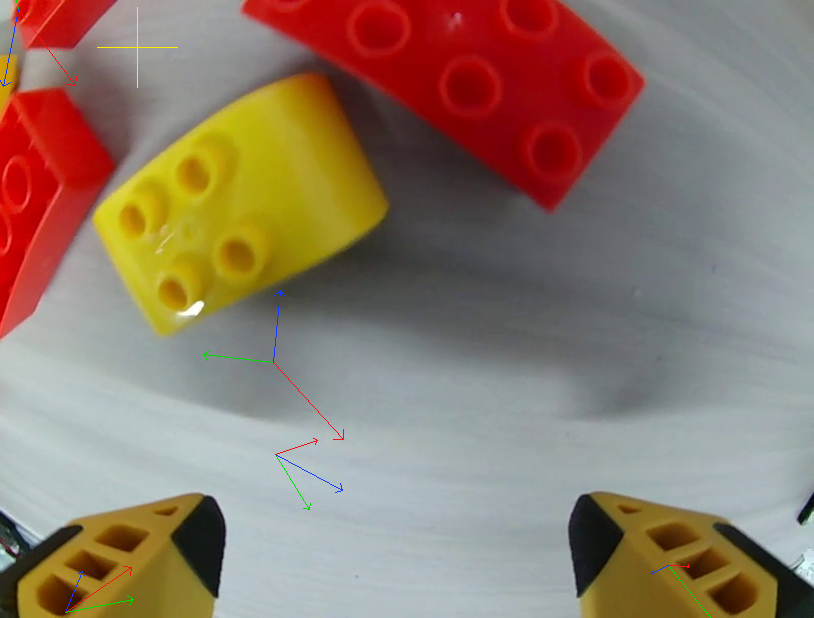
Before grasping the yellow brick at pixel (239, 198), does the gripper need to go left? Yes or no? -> yes
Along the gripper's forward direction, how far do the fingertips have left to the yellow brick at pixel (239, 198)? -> approximately 0.9 cm
